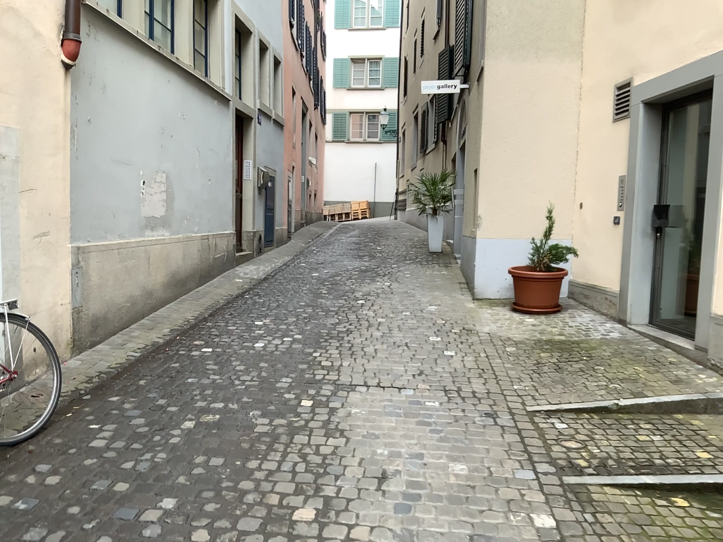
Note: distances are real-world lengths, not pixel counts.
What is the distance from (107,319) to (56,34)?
218cm

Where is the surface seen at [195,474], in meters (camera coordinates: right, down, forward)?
(-0.77, 0.98, 2.90)

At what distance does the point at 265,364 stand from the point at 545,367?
216cm

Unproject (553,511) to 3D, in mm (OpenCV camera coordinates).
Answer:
(881, 1067, 2684)

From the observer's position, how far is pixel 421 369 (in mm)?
4508

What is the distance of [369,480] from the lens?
9.45ft

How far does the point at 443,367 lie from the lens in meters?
4.59

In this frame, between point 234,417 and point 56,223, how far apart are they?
1875 millimetres

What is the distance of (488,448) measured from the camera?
3262 mm

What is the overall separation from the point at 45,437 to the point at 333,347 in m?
2.31

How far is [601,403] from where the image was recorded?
390cm

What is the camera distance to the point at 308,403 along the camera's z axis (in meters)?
3.81

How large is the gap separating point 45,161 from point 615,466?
3906 mm

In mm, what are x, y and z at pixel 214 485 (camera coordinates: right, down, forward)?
(-654, 995, 2799)

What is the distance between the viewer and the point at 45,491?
2672mm

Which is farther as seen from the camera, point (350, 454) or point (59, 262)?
point (59, 262)

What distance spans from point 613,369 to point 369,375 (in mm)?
1915

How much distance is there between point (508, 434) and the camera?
11.3ft

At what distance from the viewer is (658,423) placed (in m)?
3.70
